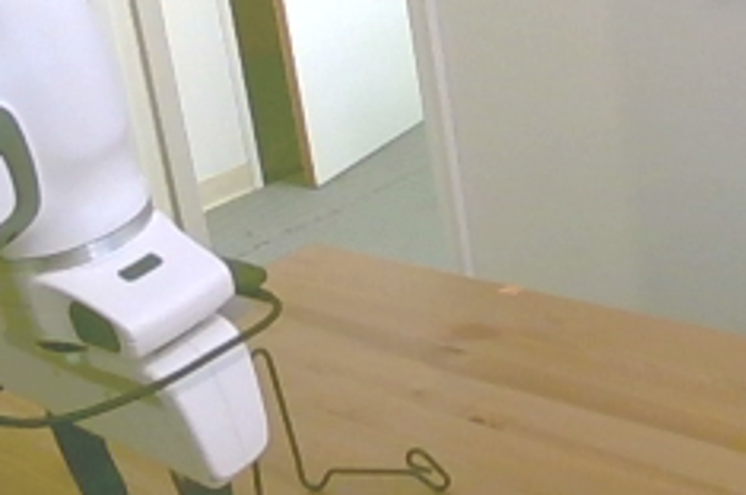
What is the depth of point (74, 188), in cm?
58.8
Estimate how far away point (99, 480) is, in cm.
71.3
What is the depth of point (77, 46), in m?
0.579
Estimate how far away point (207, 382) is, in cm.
59.1
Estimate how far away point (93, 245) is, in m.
0.596
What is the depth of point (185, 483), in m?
0.636
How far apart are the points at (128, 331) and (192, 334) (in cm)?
3.6
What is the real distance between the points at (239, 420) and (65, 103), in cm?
17.3
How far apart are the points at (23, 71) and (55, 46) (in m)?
0.018
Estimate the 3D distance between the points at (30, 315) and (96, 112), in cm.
10.6
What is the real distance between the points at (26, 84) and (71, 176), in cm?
5.0
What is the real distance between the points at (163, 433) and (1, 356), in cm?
14.4
